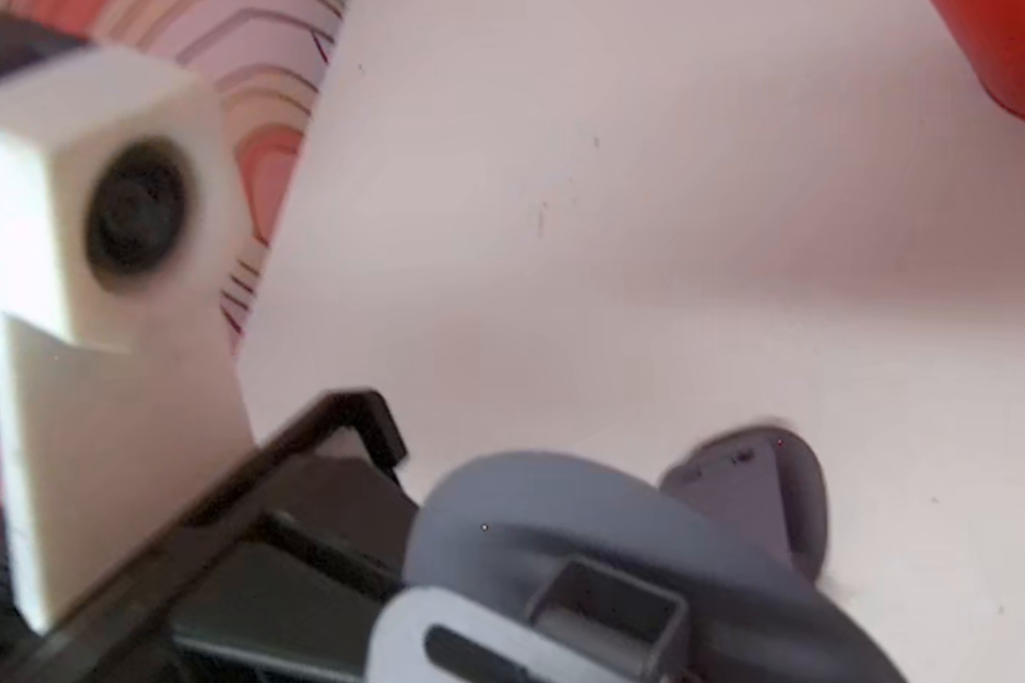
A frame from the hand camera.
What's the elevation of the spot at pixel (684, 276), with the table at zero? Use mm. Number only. 0
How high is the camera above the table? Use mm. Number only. 369
